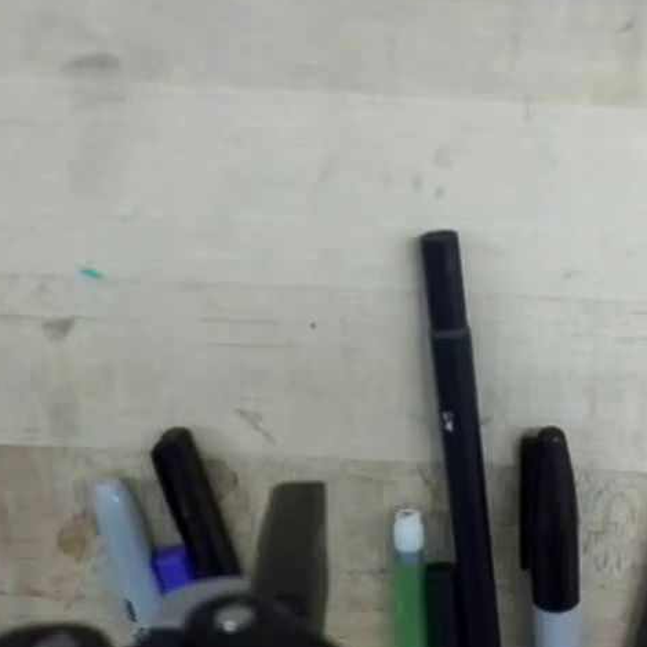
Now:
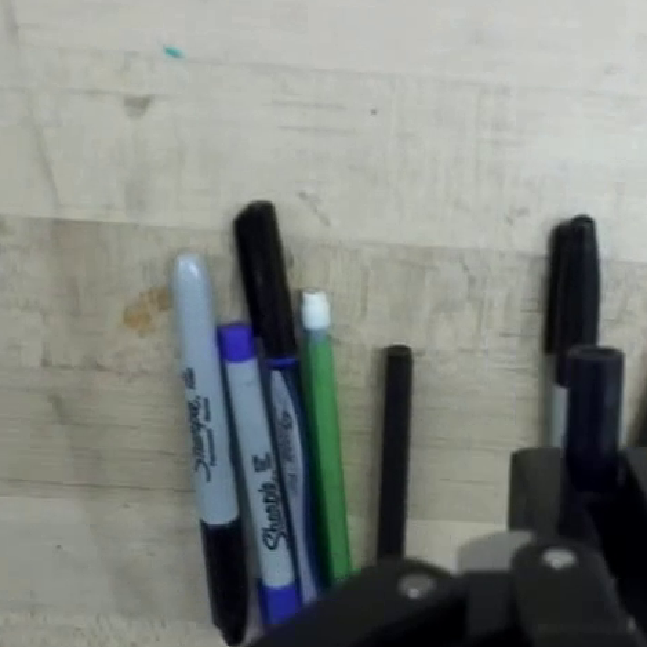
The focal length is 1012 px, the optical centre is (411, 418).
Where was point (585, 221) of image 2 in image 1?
[553, 433]
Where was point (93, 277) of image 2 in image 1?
[22, 503]
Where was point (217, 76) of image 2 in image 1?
[140, 295]
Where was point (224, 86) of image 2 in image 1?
[149, 305]
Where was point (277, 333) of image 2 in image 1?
[214, 557]
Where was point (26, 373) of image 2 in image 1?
out of view
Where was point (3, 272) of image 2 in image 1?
out of view
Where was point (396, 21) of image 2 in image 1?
[331, 232]
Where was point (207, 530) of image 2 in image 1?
out of view
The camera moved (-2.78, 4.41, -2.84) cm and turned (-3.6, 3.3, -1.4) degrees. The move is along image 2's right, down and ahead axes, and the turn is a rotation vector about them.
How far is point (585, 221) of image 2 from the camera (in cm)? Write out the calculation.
In image 1: (553, 433)
Lens distortion: small
Corrected for the turn = (553, 433) rotated by (3.6, -3.3, 1.4) degrees = (494, 372)
Shift in y = 372 - 221 = 151 px
Pixels from centre = 372 - 418 = -46 px
Depth = (focal length * move down - pixels from centre * move ahead) / shift = (1012 * 4.41 - (-46) * (-2.84)) / 151 = (4462.92 - 130.64) / 151 = 4332.28 / 151 = 28.7 cm
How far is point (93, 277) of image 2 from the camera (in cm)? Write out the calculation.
In image 1: (22, 503)
Lens distortion: small
Corrected for the turn = (22, 503) rotated by (3.6, -3.3, 1.4) degrees = (-46, 430)
Shift in y = 430 - 277 = 153 px
Pixels from centre = 430 - 418 = 12 px
Depth = (focal length * move down - pixels from centre * move ahead) / shift = (1012 * 4.41 - 12 * (-2.84)) / 153 = (4462.92 - (-34.08)) / 153 = 4497 / 153 = 29.4 cm
